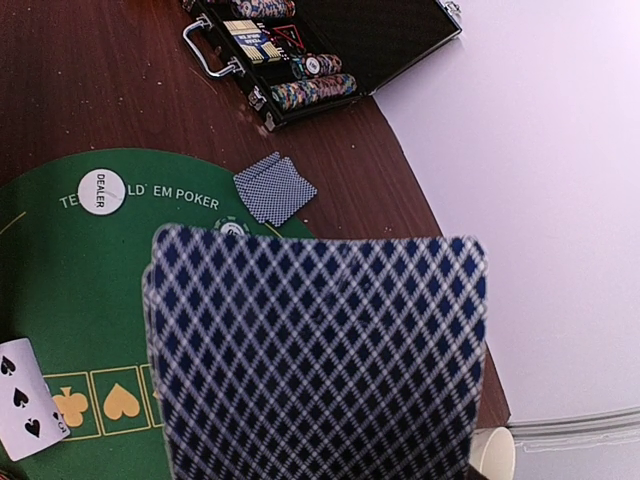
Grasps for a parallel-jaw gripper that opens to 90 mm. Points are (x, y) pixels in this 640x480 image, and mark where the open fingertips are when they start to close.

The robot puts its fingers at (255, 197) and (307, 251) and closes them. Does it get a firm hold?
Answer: No

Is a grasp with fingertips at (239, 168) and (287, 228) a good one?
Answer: Yes

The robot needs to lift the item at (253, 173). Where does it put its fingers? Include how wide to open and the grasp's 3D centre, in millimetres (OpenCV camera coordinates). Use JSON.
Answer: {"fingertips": [[249, 161], [298, 218]], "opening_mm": 90, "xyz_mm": [-60, -56, 398]}

